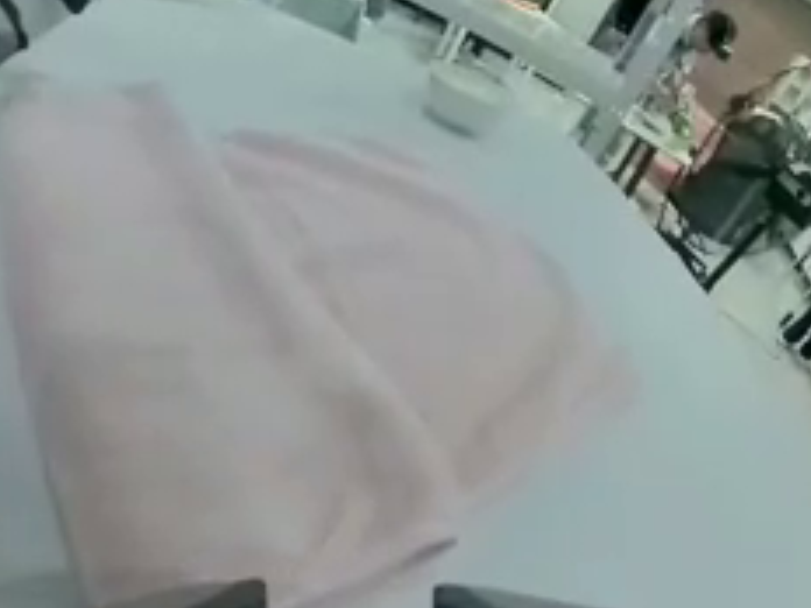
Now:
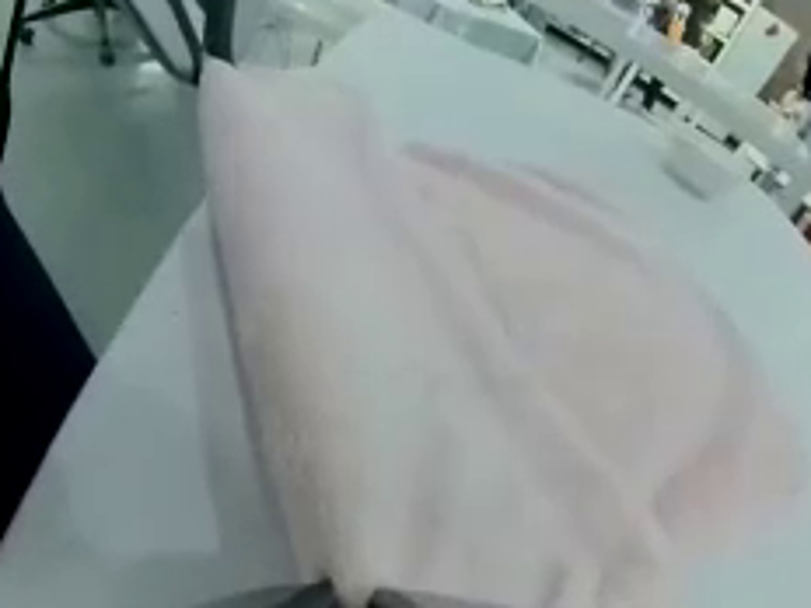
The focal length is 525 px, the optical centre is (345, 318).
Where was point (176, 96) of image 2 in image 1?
out of view
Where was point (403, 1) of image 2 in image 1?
out of view
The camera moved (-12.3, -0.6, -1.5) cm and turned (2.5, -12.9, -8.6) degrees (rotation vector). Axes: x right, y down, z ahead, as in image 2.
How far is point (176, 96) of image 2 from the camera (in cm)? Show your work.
Same point in image 1: out of view, so can't triangulate
Depth by eye ≈ 177.2 cm
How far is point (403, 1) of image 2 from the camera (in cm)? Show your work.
Same point in image 1: out of view, so can't triangulate
Depth by eye ≈ 255.2 cm
